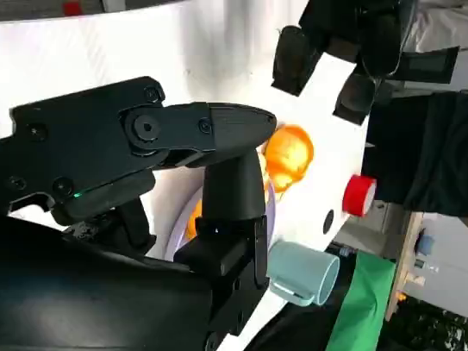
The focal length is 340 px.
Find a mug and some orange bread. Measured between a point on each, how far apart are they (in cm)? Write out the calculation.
Mug: pixel (302, 274), depth ≈ 50.1 cm
Orange bread: pixel (285, 154), depth ≈ 42.9 cm
Offset in the image plane ≈ 17.1 cm
Depth offset = 50.1 - 42.9 = 7.2 cm
Total distance = √(offset in the image plane² + depth offset²) = √(17.1² + 7.2²) = 18.6 cm
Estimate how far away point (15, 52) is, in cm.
18.4
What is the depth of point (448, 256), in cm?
223.9
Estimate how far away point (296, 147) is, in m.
0.43
